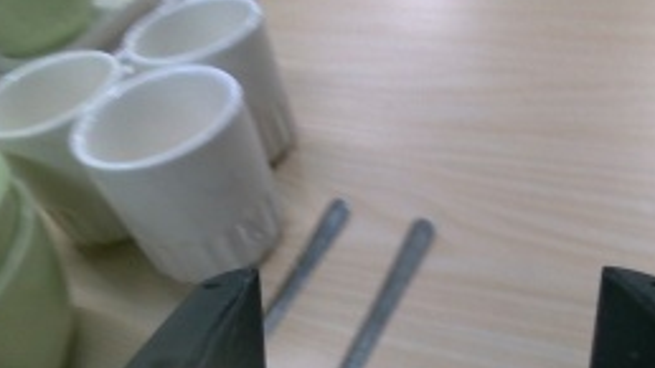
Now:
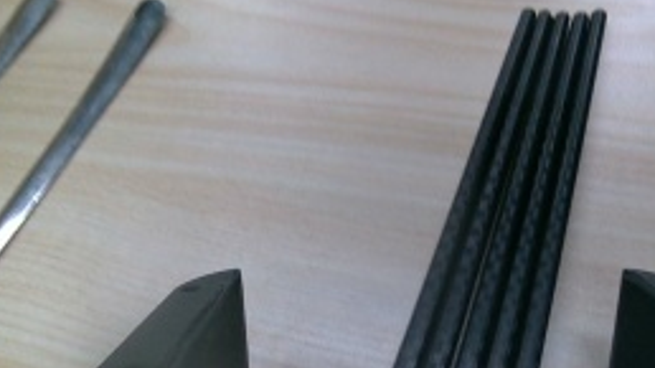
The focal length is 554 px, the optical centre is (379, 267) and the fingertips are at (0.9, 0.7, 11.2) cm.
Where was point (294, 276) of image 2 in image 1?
out of view
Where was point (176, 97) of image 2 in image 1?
[449, 298]
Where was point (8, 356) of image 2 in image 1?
out of view
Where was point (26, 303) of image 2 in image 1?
out of view
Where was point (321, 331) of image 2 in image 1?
out of view
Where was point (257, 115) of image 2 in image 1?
[514, 319]
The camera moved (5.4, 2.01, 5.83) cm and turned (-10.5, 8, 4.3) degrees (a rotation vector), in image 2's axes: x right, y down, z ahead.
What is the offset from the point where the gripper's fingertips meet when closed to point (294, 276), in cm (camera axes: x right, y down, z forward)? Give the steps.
Match in image 1: out of view, so can't triangulate
Depth by eye: about 12.5 cm
Right of the camera = (x - centre x) * depth / focal length = (294 - 379) * 12.5 / 554 = -1.9 cm
Down from the camera = (y - centre y) * depth / focal length = (276 - 267) * 12.5 / 554 = 0.2 cm
From the fingertips = (right, down, depth) - fingertips = (-1.9, 0.2, 12.5) - (0.9, 0.7, 11.2) = (-2.8, -0.5, 1.3) cm
Between the fingers? maybe
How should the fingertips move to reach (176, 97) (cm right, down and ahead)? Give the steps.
Match in image 1: (449, 298)
Lens distortion: small
With the camera's turn undone = (449, 298) rotated by (10.5, -8, -4.3) degrees = (370, 194)
Parallax in x = 370 - 176 = 194 px
Pixels from centre = 370 - 379 = -9 px
Depth = (focal length * move right - pixels from centre * move ahead) / parallax = (554 * 5.4 - (-9) * 5.83) / 194 = (2991.6 - (-52.47)) / 194 = 3044.07 / 194 = 15.7 cm
Right of the camera = (x - centre x) * depth / focal length = (176 - 379) * 15.7 / 554 = -5.8 cm
Down from the camera = (y - centre y) * depth / focal length = (97 - 267) * 15.7 / 554 = -4.8 cm
From the fingertips = (right, down, depth) - fingertips = (-5.8, -4.8, 15.7) - (0.9, 0.7, 11.2) = (-6.7, -5.5, 4.5) cm
Between the fingers? no
